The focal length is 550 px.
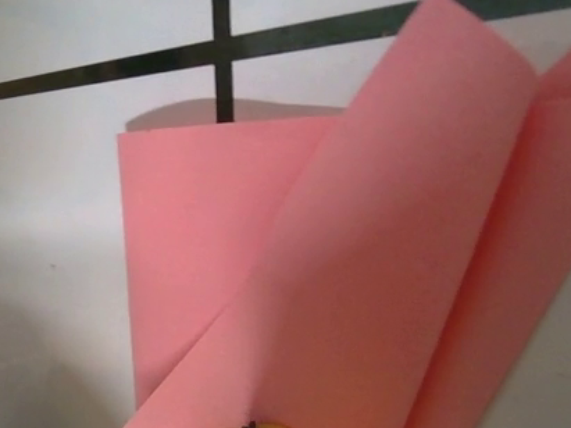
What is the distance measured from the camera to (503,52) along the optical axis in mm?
70

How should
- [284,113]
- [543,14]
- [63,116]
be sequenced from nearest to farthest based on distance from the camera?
[543,14]
[284,113]
[63,116]

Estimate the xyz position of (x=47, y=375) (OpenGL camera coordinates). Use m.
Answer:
(-0.061, -0.042, -0.134)

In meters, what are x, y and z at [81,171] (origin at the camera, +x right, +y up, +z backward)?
(-0.045, 0.009, -0.118)

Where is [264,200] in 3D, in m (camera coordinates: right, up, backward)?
(-0.004, 0.002, -0.090)

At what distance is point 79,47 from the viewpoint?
11.3cm

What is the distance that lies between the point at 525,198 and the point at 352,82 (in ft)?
0.094

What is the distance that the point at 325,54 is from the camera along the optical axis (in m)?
0.083

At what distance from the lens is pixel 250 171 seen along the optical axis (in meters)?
0.091

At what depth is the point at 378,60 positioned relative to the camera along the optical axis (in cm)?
7.9

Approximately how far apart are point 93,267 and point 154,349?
24mm

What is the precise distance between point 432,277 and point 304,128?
2.9 cm

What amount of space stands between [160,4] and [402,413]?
80 mm

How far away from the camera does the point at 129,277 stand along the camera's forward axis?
0.366 feet

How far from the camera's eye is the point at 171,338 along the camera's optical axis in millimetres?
106

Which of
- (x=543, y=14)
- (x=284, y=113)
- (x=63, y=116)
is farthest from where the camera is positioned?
(x=63, y=116)

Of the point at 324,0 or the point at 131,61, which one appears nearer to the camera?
the point at 324,0

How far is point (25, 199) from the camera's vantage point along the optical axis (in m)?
0.131

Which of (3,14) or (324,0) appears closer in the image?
(324,0)

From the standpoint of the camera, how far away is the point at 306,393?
0.087 m

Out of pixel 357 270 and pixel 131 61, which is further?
pixel 131 61

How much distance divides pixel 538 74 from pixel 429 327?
0.035 metres

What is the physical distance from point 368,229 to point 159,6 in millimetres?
57
